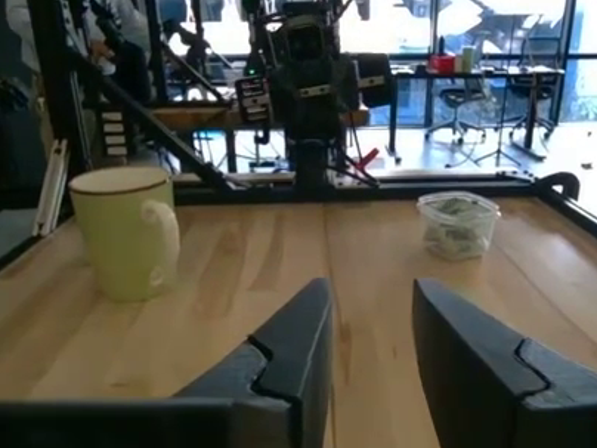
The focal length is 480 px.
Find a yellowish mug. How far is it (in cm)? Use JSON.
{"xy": [121, 195], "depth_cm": 43.3}
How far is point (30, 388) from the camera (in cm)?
35.6
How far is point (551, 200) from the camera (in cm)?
74.3
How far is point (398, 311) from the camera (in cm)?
45.9
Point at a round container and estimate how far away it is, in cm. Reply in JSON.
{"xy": [460, 215], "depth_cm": 55.2}
